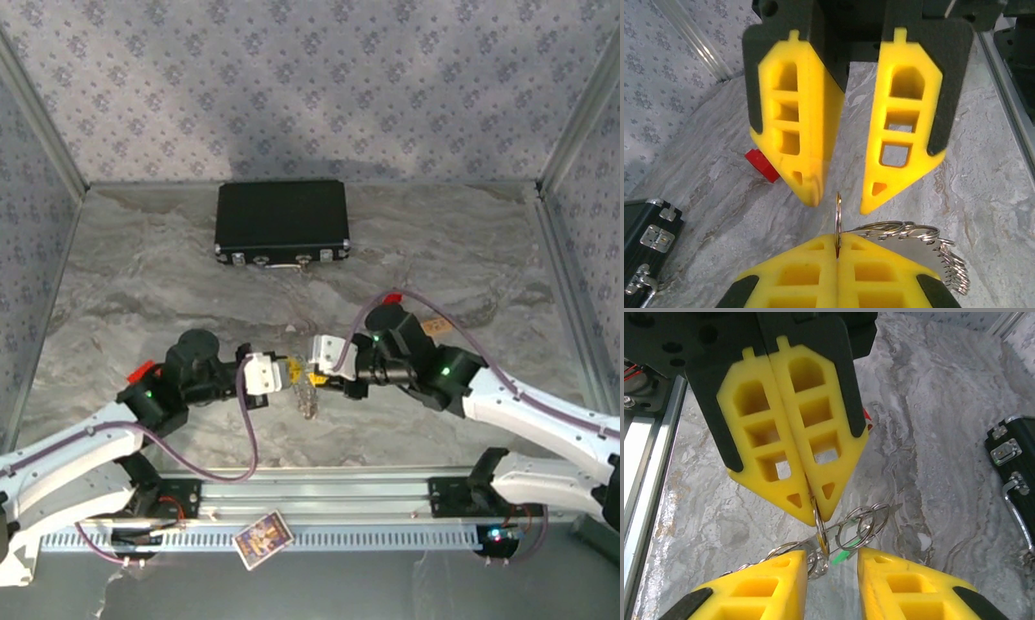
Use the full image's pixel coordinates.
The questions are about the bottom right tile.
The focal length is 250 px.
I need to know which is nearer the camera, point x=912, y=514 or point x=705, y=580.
Point x=705, y=580

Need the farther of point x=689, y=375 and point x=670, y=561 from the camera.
Point x=670, y=561

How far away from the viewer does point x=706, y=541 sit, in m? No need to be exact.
0.24 m

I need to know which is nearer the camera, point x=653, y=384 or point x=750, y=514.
Point x=750, y=514

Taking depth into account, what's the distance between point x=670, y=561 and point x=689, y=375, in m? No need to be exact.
0.21 m

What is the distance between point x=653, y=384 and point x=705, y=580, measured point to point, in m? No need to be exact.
0.24 m

